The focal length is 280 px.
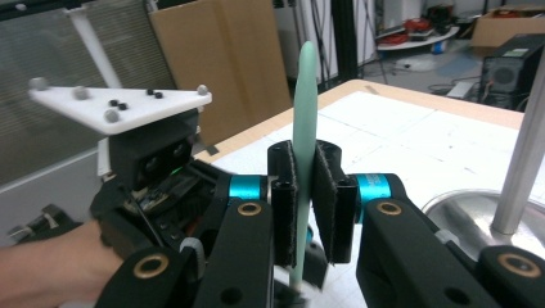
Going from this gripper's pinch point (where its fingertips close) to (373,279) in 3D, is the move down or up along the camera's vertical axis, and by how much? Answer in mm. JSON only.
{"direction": "down", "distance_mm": 26}

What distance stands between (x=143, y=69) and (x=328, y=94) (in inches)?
79.14

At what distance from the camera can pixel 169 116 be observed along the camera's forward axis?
0.521 ft

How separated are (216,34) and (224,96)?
40.1cm

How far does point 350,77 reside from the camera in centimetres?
147.8

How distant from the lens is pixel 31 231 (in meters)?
1.33

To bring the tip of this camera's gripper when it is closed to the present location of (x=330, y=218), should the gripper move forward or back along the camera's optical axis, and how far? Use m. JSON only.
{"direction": "back", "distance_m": 0.031}

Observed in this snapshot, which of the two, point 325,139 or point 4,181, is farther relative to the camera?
point 4,181

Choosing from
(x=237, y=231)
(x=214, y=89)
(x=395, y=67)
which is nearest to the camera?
(x=237, y=231)

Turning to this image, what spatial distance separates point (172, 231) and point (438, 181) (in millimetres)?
341

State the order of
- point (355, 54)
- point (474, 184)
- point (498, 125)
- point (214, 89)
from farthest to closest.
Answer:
1. point (214, 89)
2. point (355, 54)
3. point (498, 125)
4. point (474, 184)

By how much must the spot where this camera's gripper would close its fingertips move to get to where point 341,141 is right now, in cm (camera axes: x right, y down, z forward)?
(11.2, -2.7, 37.8)

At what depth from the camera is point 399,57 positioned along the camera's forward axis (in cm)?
272.4

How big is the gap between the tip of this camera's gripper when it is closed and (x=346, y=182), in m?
0.04

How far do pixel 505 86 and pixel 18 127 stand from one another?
3049 mm

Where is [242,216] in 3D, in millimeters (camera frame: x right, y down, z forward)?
(-7, 15, 66)

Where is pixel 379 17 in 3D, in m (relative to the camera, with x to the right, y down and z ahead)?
(1.121, -1.425, 2.901)

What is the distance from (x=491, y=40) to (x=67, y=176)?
3.43 m

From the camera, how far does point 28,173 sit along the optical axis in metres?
2.10

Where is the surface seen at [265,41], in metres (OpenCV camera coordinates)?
(-0.048, -0.764, 1.903)

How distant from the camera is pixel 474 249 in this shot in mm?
267

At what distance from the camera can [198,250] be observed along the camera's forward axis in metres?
0.07

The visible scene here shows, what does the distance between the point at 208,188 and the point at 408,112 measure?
46.4cm

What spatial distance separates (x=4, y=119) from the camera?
1.93m

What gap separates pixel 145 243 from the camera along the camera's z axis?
0.14 m

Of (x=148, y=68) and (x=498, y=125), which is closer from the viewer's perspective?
(x=498, y=125)

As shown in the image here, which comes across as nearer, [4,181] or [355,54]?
[355,54]
